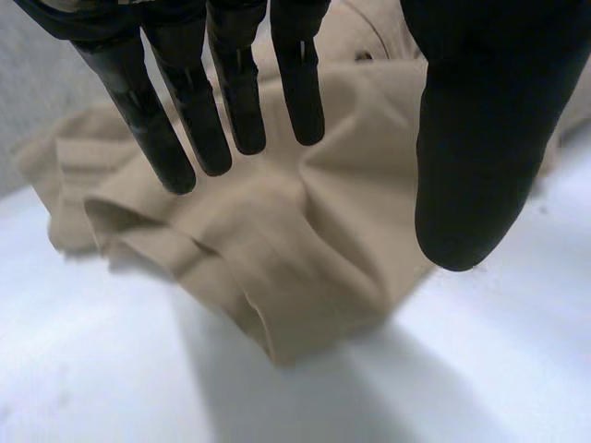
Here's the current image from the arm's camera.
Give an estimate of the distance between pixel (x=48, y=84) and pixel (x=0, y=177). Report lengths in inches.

7.3

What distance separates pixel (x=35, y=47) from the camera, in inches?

23.0

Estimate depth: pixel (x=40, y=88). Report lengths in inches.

23.9

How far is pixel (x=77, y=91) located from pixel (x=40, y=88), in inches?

2.1

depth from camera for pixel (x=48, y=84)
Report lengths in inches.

24.0

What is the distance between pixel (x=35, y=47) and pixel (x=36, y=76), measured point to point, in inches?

1.7

